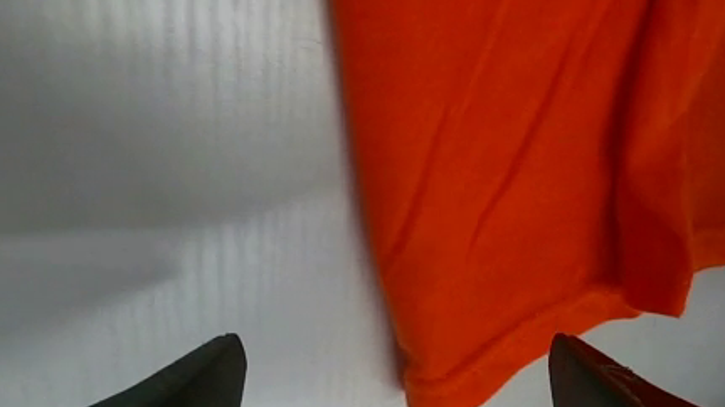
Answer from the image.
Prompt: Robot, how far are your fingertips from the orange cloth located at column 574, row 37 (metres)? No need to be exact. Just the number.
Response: 0.12

